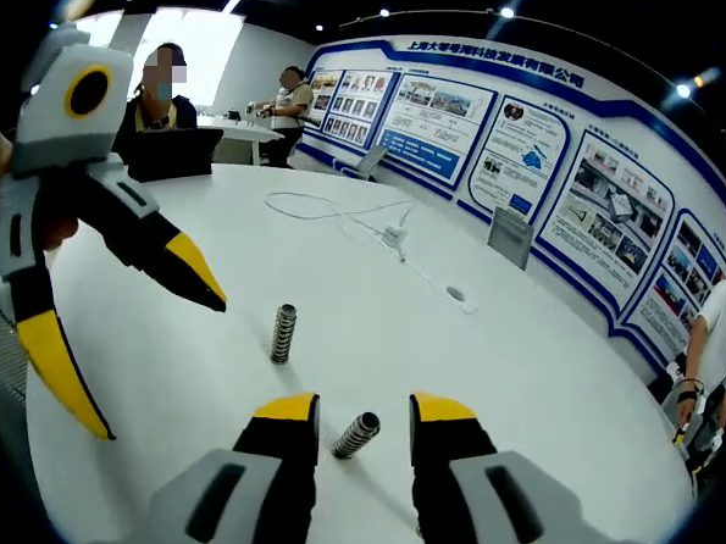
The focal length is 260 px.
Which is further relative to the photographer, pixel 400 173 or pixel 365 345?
pixel 400 173

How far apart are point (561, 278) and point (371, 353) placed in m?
2.043

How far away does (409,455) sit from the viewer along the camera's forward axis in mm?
165

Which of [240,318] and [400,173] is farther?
[400,173]

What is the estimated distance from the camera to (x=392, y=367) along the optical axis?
0.246 m

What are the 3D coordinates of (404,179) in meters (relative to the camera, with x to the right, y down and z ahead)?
(0.438, -0.978, 2.576)

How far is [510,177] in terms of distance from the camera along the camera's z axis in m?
1.777

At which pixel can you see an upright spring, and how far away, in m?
(284, 332), 0.186 m

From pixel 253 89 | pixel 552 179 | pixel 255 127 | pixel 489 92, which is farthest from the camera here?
pixel 253 89

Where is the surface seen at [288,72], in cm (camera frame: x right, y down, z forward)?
(-73.8, -196.7, 188.4)

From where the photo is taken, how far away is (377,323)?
0.299 meters

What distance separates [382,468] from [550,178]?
7.185ft

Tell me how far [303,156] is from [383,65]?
6.662ft

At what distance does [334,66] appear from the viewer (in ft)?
10.092

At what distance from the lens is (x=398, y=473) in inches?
5.82

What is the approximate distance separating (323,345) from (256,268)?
0.136 metres

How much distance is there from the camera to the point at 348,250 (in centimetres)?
43.9

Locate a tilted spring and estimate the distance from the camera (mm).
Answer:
(358,434), 128 mm

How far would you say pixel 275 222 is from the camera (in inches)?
17.02
